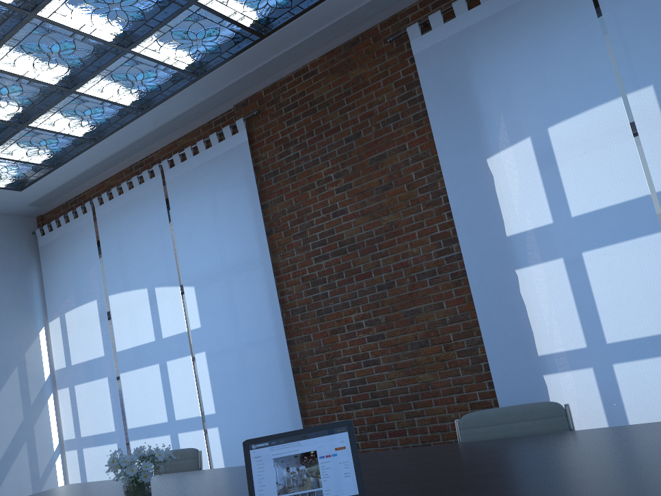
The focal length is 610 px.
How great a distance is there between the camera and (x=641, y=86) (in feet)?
12.9

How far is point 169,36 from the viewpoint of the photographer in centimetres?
476

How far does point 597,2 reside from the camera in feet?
15.0

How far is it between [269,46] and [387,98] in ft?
3.57

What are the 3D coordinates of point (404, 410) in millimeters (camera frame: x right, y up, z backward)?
(597, -1316, -4860)

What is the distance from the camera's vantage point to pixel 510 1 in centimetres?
446

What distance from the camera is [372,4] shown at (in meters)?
4.87

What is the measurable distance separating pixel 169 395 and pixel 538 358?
12.7 feet

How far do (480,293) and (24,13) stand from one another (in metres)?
3.73

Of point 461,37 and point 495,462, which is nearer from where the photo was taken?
point 495,462

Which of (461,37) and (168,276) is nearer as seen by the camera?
(461,37)

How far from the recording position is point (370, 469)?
2.61 m

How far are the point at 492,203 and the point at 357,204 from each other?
48.0 inches

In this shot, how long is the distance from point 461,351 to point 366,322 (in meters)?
0.87

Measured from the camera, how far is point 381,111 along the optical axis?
5116 millimetres

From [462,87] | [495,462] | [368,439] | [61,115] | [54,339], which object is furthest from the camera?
[54,339]

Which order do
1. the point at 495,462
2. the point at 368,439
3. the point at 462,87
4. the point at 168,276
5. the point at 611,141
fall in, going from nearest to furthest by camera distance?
the point at 495,462
the point at 611,141
the point at 462,87
the point at 368,439
the point at 168,276

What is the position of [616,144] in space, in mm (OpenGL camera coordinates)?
(1869, 678, -4007)

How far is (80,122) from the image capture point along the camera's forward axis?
229 inches

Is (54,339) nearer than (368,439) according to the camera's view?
No

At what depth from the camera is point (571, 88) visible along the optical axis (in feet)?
13.7

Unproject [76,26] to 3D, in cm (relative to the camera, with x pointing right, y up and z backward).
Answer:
(-183, 159, -440)

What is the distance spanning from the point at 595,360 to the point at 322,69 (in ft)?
10.9
